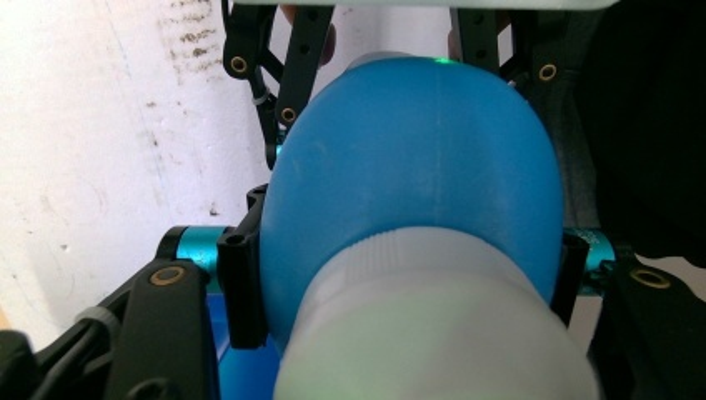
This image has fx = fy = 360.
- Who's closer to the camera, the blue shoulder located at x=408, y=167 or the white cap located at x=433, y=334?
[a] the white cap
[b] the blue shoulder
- a
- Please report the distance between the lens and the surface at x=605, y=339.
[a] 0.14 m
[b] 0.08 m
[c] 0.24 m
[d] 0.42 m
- b
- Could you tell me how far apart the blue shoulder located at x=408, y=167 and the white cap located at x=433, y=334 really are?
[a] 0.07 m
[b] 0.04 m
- b
